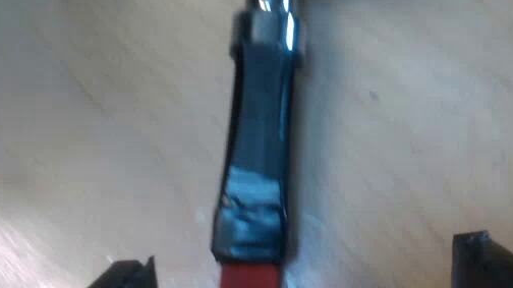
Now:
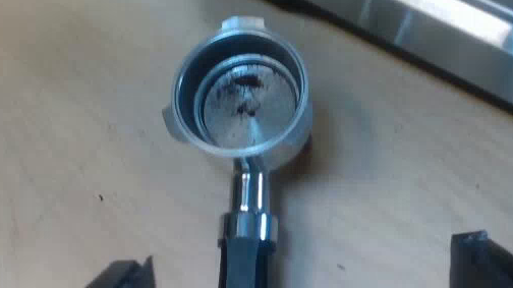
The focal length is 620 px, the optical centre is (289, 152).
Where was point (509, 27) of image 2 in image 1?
out of view
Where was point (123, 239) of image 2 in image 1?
[98, 42]
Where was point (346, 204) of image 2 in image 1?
[386, 18]
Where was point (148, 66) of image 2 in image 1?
out of view
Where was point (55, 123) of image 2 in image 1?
out of view
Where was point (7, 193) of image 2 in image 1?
out of view
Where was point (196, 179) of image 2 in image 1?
out of view
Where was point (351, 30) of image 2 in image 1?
out of view
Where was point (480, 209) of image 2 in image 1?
out of view
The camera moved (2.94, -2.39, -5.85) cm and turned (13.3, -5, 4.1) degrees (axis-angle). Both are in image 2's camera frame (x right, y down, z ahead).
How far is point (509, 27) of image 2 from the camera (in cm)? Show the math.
Same point in image 1: out of view, so can't triangulate
Estimated depth ≈ 26.8 cm
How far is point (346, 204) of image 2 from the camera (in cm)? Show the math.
Same point in image 1: (386, 18)
Lens distortion: small
Without the rotation = (386, 18) rotated by (-13.3, 5, -4.1) degrees = (435, 154)
Disparity in x = 435 − 346 = 89 px
Pixels from centre = 435 − 289 = 146 px
Depth = (focal length × move right − pixels from centre × move ahead) / disparity = (620 × 2.94 − 146 × (-5.85)) / 89 = (1822.8 − (-854.1)) / 89 = 2676.9 / 89 = 30.1 cm
